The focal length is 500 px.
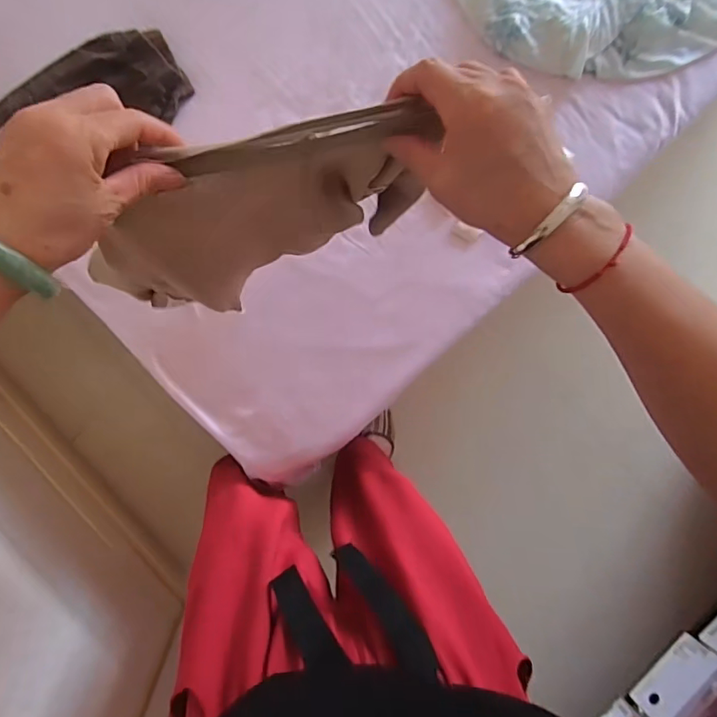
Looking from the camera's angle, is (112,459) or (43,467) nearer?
(43,467)

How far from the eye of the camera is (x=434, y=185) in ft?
0.986

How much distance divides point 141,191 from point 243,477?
67.1cm

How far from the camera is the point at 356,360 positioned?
2.772 feet

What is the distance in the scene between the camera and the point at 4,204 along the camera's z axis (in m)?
0.220

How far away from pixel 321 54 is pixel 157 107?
11.37 inches

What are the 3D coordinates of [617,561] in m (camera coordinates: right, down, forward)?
(0.616, 0.480, 1.309)

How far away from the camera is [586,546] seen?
133.2cm

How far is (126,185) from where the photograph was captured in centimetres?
27.0

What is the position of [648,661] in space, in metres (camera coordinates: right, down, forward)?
(0.656, 0.684, 1.274)

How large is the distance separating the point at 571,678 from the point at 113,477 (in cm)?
122.8

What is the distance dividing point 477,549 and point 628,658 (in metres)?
0.389

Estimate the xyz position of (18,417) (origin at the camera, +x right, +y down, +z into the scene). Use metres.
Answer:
(-0.804, 0.138, 1.122)

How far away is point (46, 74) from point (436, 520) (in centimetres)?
92.0

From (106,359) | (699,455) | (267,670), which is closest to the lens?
(699,455)

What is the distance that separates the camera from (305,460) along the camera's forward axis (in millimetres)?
843

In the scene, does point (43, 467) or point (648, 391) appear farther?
point (43, 467)

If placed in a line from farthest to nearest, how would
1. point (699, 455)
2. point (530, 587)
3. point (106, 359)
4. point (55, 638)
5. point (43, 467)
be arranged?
point (530, 587) → point (106, 359) → point (43, 467) → point (55, 638) → point (699, 455)

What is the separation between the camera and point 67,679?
749 millimetres

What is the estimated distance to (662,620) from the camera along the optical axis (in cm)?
127.7

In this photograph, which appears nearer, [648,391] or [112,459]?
[648,391]

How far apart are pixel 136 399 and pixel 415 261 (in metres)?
0.902

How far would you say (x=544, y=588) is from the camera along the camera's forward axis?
1.385 metres
